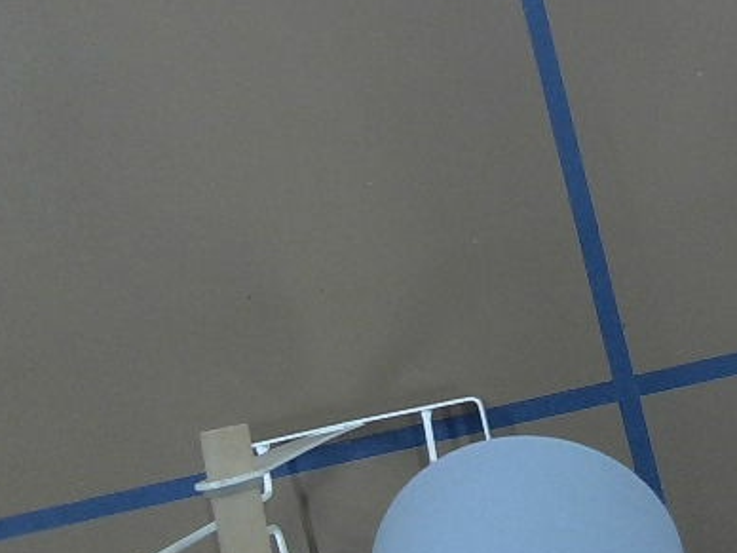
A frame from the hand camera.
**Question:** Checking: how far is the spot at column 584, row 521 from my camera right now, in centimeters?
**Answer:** ~15.7 cm

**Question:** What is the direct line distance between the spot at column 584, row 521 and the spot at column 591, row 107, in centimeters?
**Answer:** ~29.1 cm

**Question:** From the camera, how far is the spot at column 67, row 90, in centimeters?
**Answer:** ~45.9 cm

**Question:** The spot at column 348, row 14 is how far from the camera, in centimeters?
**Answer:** ~43.6 cm

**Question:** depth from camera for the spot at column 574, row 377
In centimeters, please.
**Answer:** ~40.3 cm

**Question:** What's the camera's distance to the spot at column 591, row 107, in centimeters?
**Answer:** ~41.1 cm

